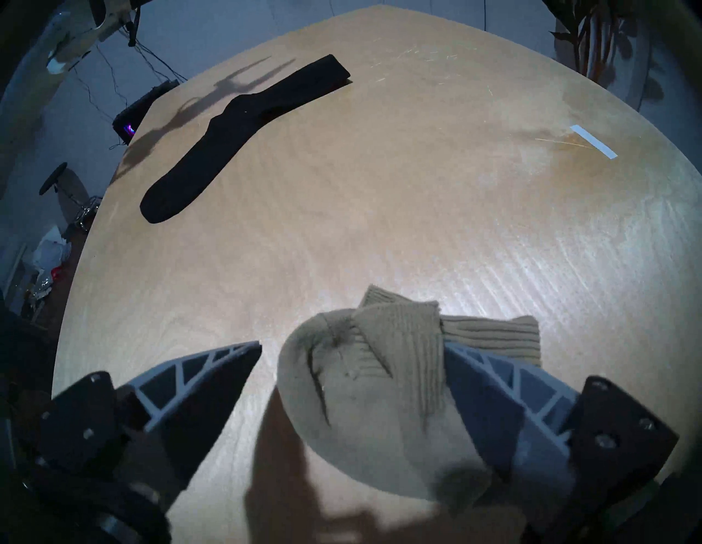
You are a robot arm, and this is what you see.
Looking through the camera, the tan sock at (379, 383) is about 4.6 inches away.
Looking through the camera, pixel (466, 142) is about 7.6 inches away.
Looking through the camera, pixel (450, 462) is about 3.7 inches away.
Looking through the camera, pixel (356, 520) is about 3.7 inches away.
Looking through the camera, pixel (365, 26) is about 16.7 inches away.
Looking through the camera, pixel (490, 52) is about 10.6 inches away.
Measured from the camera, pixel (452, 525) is 3.3 inches away.
